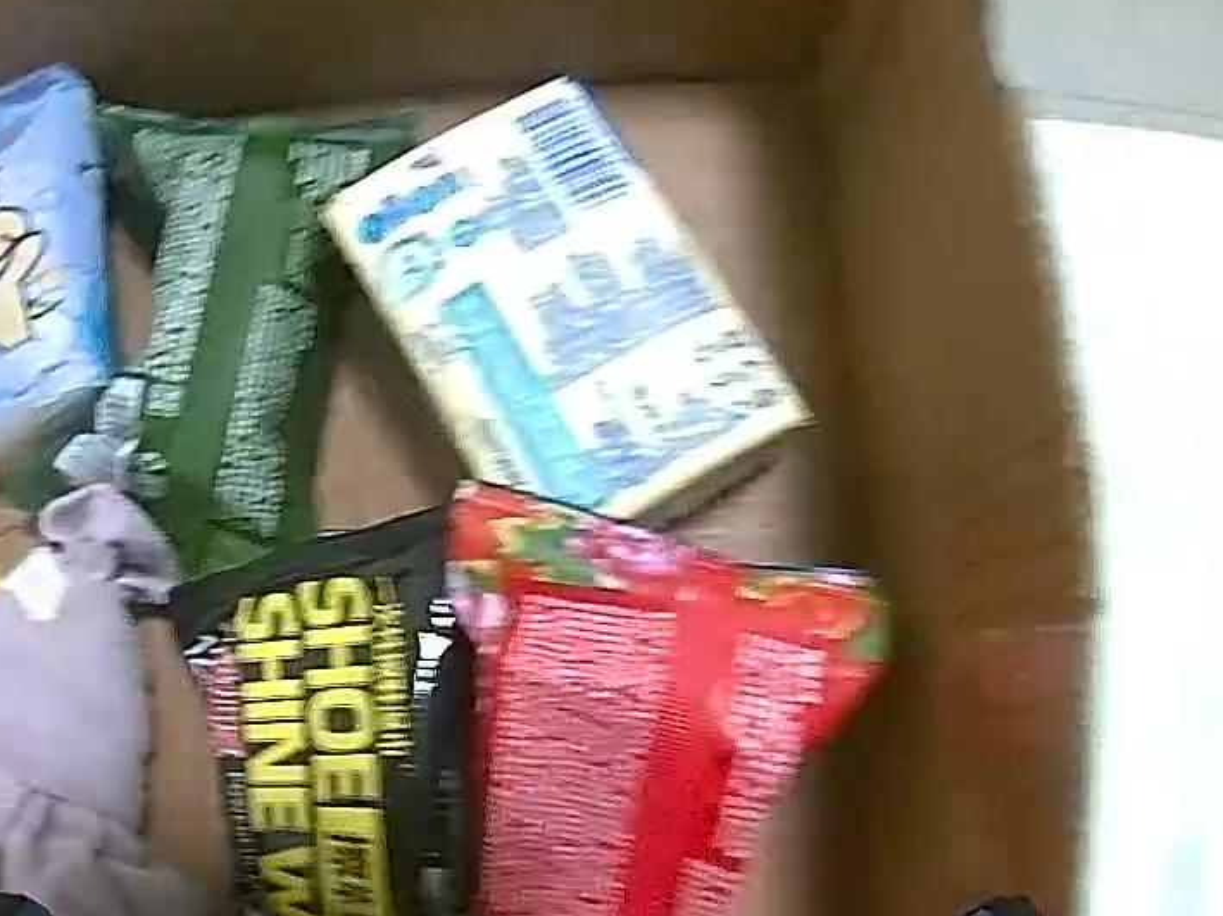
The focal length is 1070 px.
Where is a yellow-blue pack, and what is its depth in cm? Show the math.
Position in the image: (563, 301)
Endpoints: (433, 403), (692, 236)
Size in the image = √((692 - 433)² + (403 - 236)²) = 308 px
Actual size ≈ 6.0 cm
Distance = focal length × actual size / size in the image = 1070 × 6.0 / 308 = 20.8 cm
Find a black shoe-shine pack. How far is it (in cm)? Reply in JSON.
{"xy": [338, 775], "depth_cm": 20.0}
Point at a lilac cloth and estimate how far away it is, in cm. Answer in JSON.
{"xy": [62, 754], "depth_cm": 21.0}
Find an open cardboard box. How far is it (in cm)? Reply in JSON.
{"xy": [975, 257], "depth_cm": 15.6}
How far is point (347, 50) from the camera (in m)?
0.235
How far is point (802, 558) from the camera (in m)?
0.232
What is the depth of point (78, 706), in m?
0.212
